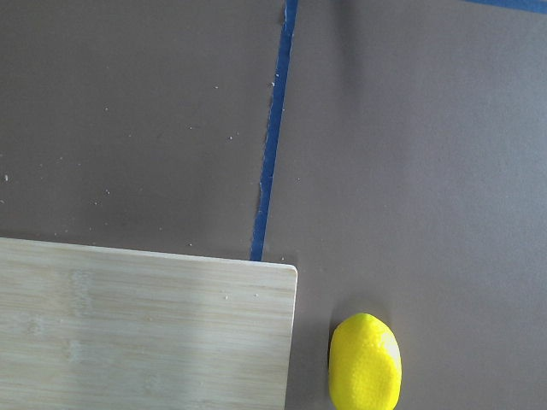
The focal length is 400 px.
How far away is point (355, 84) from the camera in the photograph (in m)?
0.332

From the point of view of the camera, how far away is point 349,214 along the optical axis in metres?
0.337

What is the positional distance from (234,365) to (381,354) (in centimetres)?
12.1

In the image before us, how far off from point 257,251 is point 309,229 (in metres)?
0.048

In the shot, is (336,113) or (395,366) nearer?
(395,366)

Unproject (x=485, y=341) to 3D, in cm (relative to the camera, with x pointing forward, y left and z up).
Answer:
(34.4, -18.3, -12.0)

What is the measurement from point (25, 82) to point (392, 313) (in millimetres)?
366

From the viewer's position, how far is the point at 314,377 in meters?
0.341

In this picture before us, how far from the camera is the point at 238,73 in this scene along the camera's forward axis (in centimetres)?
33.0

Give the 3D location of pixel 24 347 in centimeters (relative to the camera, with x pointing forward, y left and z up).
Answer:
(32.6, 20.7, -11.9)

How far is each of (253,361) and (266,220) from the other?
11.9 centimetres

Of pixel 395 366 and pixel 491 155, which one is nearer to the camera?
pixel 395 366

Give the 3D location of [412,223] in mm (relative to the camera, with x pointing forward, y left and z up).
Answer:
(338, -118, -17)

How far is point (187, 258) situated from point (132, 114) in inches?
5.05

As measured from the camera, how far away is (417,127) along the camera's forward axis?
334mm

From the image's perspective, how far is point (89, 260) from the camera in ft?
1.061

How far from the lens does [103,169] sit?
1.087ft

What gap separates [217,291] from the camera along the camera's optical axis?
1.078 ft

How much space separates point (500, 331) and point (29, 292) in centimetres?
40.0

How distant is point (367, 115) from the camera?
333mm
